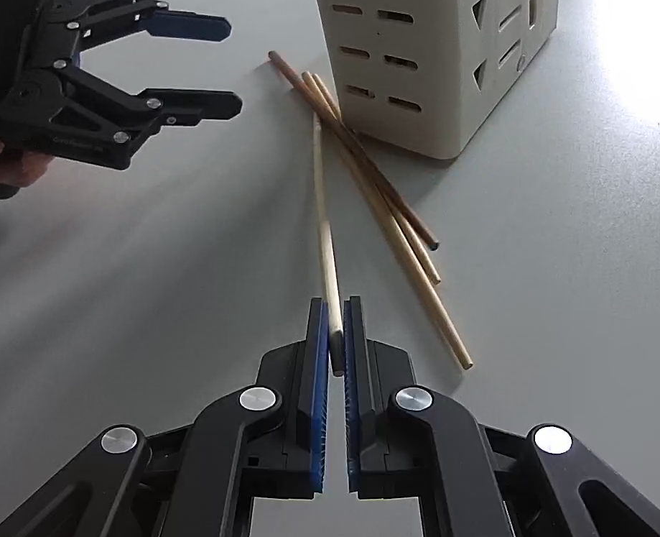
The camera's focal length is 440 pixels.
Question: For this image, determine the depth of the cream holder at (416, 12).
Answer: Approx. 164 millimetres

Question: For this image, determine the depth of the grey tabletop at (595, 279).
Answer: Approx. 169 millimetres

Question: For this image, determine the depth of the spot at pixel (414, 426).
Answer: Approx. 80 millimetres

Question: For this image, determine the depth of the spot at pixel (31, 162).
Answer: Approx. 208 millimetres

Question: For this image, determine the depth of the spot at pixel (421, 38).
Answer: Approx. 173 millimetres

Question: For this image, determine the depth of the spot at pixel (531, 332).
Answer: Approx. 164 millimetres

